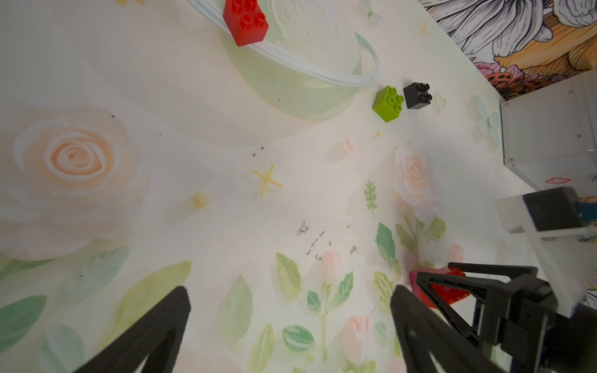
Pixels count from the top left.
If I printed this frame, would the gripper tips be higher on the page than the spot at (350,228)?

No.

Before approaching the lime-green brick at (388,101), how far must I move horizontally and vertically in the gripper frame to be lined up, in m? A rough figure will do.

Move 0.13 meters to the right and 0.05 meters up.

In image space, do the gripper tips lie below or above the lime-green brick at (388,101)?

The gripper tips appear below the lime-green brick at (388,101) in the shot.

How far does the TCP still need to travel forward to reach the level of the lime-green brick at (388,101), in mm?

Something like 233 millimeters.

